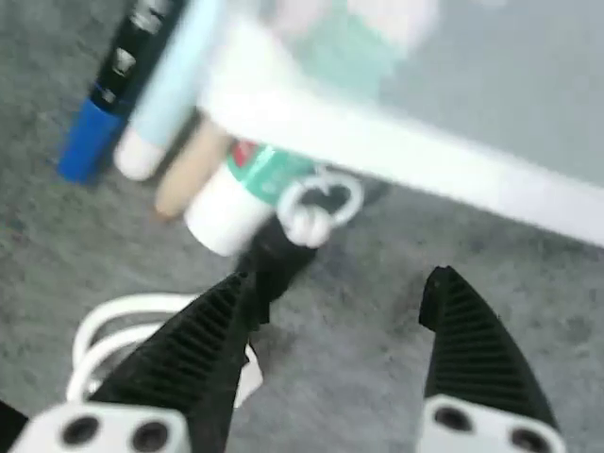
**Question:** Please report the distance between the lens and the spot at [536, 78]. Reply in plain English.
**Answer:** About 10.8 cm from the camera.

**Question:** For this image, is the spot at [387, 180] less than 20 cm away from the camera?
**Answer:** Yes

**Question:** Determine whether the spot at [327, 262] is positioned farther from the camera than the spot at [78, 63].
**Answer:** Yes

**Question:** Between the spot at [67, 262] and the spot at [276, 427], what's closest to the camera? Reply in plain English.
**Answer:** The closer one is the spot at [67, 262].

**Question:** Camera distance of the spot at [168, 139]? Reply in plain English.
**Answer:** 11.5 cm.

